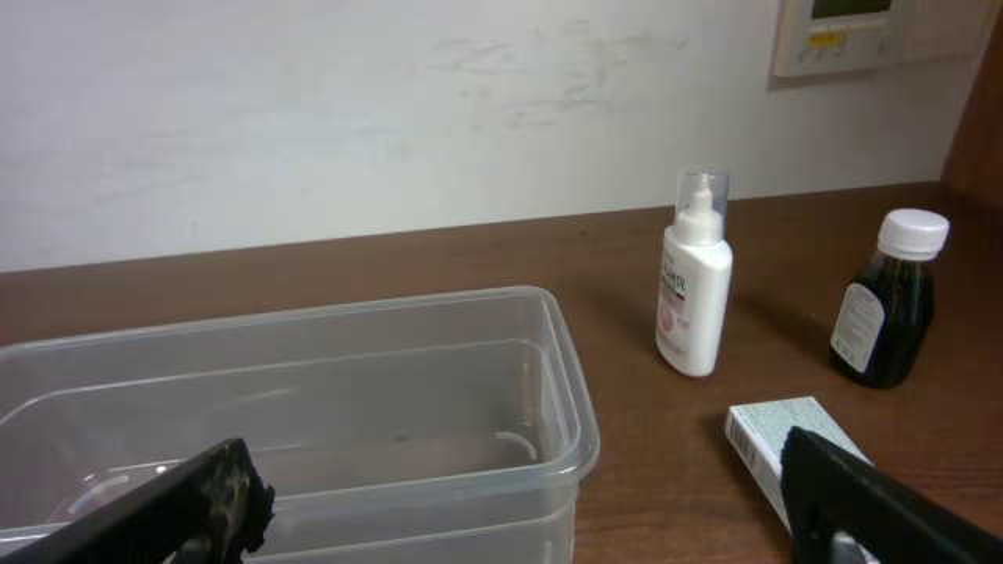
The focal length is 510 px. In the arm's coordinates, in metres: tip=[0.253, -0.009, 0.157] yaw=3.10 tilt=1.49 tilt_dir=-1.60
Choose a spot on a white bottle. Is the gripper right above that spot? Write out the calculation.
White bottle: at (695, 248)
Spot straight below the gripper: below the image
Offset right in the image ~ 0.116 m
Offset up in the image ~ 0.221 m
Image right, in the arm's axes = (cos(yaw), sin(yaw)) = (cos(3.10), sin(3.10)) = (-0.999, 0.042)
Image up, in the arm's axes = (-sin(yaw), cos(yaw)) = (-0.042, -0.999)
Move = offset right * image right + offset up * image up = 0.116 * (-0.999, 0.042) + 0.221 * (-0.042, -0.999) = (-0.125, -0.216) m
Goal = tip + move = (0.253, -0.009) + (-0.125, -0.216) = (0.128, -0.225) m
Length of the move = sqrt((-0.125)**2 + (-0.216)**2) = 0.250 m
Lined up (within 0.02 m)? 0.250 >= 0.02, so no
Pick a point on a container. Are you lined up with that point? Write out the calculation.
Container: at (405, 406)
Spot straight below the gripper: below the image
Offset right in the image ~ -0.069 m
Offset up in the image ~ 0.167 m
Image right, in the arm's axes = (cos(yaw), sin(yaw)) = (cos(3.10), sin(3.10)) = (-0.999, 0.042)
Image up, in the arm's axes = (-sin(yaw), cos(yaw)) = (-0.042, -0.999)
Move = offset right * image right + offset up * image up = -0.069 * (-0.999, 0.042) + 0.167 * (-0.042, -0.999) = (0.062, -0.170) m
Goal = tip + move = (0.253, -0.009) + (0.062, -0.170) = (0.315, -0.179) m
Length of the move = sqrt(0.062**2 + (-0.170)**2) = 0.181 m
Lined up (within 0.02 m)? 0.181 >= 0.02, so no
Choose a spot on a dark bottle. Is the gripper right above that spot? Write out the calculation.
Dark bottle: at (886, 312)
Spot straight below the gripper: below the image
Offset right in the image ~ 0.227 m
Offset up in the image ~ 0.195 m
Image right, in the arm's axes = (cos(yaw), sin(yaw)) = (cos(3.10), sin(3.10)) = (-0.999, 0.042)
Image up, in the arm's axes = (-sin(yaw), cos(yaw)) = (-0.042, -0.999)
Move = offset right * image right + offset up * image up = 0.227 * (-0.999, 0.042) + 0.195 * (-0.042, -0.999) = (-0.235, -0.185) m
Goal = tip + move = (0.253, -0.009) + (-0.235, -0.185) = (0.018, -0.194) m
Length of the move = sqrt((-0.235)**2 + (-0.185)**2) = 0.299 m
Lined up (within 0.02 m)? 0.299 >= 0.02, so no
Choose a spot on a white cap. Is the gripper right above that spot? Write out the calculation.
White cap: at (914, 227)
Spot straight below the gripper: below the image
Offset right in the image ~ 0.233 m
Offset up in the image ~ 0.202 m
Image right, in the arm's axes = (cos(yaw), sin(yaw)) = (cos(3.10), sin(3.10)) = (-0.999, 0.042)
Image up, in the arm's axes = (-sin(yaw), cos(yaw)) = (-0.042, -0.999)
Move = offset right * image right + offset up * image up = 0.233 * (-0.999, 0.042) + 0.202 * (-0.042, -0.999) = (-0.241, -0.192) m
Goal = tip + move = (0.253, -0.009) + (-0.241, -0.192) = (0.012, -0.201) m
Length of the move = sqrt((-0.241)**2 + (-0.192)**2) = 0.308 m
Lined up (within 0.02 m)? 0.308 >= 0.02, so no
